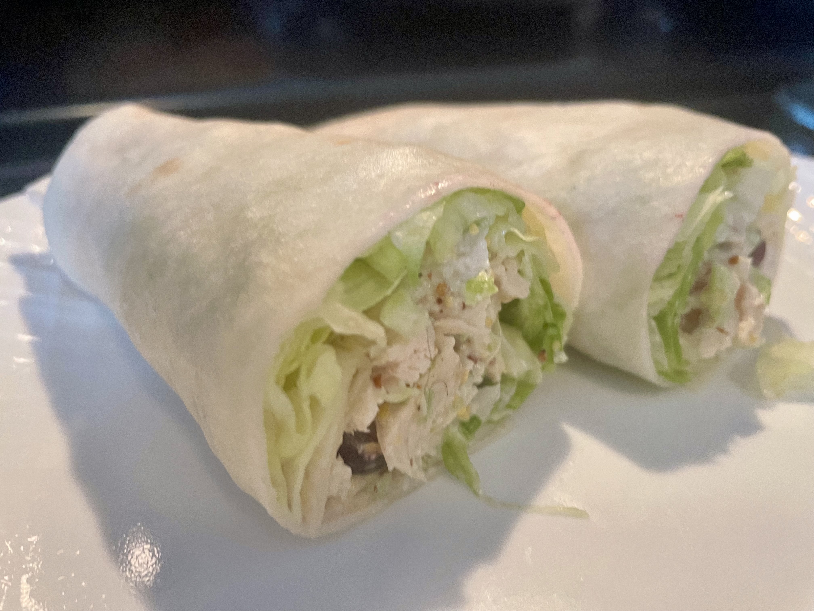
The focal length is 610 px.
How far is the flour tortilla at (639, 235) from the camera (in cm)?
15.0
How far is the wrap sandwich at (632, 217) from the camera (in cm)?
15.0
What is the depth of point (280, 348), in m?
0.120
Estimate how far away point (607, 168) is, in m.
0.125
